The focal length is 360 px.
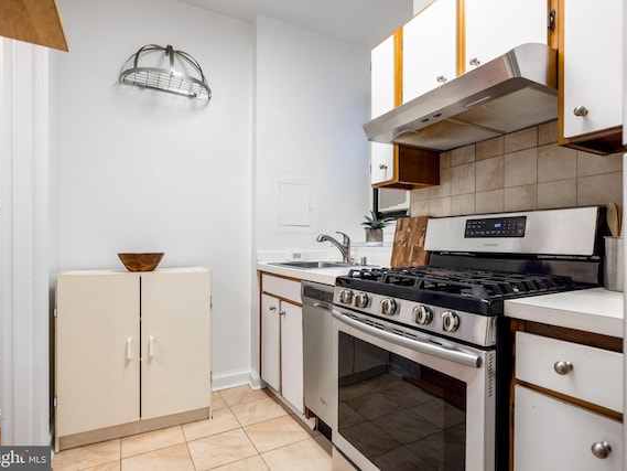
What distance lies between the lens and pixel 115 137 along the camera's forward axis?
2.31 m

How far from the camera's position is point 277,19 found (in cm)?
264

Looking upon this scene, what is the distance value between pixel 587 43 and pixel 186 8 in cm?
244

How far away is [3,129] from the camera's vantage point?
1547 millimetres

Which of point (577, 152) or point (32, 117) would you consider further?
point (32, 117)

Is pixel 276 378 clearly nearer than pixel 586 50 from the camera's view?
No

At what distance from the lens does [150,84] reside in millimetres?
2348

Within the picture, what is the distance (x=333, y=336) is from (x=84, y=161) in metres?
1.85

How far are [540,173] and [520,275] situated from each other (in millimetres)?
455

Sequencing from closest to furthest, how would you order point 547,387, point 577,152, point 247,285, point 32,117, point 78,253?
point 547,387, point 577,152, point 32,117, point 78,253, point 247,285

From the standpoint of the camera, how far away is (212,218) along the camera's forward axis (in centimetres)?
257

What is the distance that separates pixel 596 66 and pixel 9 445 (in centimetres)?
259

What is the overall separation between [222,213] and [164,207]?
1.24 ft

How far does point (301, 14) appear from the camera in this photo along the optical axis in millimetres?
2580

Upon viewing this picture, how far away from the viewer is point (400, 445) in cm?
121

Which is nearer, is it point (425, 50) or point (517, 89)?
point (517, 89)

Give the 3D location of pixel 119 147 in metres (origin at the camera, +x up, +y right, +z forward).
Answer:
(0.56, -1.23, 2.32)

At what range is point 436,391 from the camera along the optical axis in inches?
42.8

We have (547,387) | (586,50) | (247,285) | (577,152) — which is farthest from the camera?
(247,285)

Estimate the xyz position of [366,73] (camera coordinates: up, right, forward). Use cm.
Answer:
(140, 46, 307)

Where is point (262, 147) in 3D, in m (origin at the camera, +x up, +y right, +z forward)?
(0.64, -0.36, 2.60)

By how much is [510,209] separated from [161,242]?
208 centimetres

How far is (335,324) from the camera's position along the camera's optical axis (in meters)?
1.56
